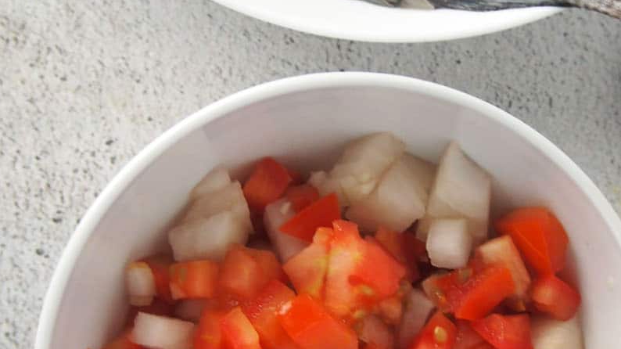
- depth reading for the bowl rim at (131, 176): 36.8 centimetres
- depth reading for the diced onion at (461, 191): 39.0 centimetres
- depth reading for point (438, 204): 39.2 centimetres
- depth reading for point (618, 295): 38.0 centimetres
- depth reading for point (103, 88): 43.9 centimetres
